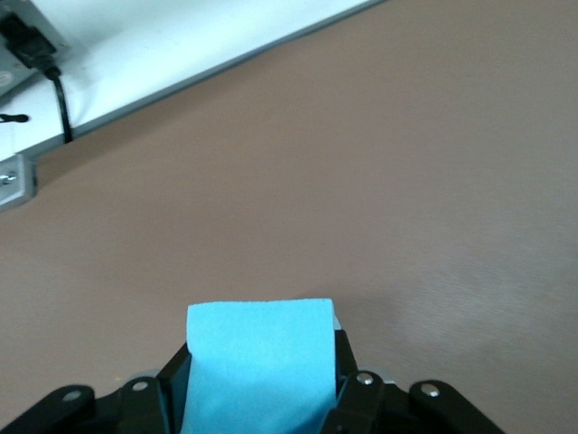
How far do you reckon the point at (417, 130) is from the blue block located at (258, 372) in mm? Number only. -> 182
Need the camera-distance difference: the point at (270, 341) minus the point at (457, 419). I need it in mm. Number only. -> 35
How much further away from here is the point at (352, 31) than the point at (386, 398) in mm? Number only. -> 170
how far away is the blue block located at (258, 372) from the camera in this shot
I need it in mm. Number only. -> 124
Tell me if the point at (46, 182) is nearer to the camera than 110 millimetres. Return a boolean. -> False
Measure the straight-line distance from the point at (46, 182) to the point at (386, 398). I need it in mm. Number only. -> 276
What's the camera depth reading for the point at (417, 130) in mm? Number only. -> 230
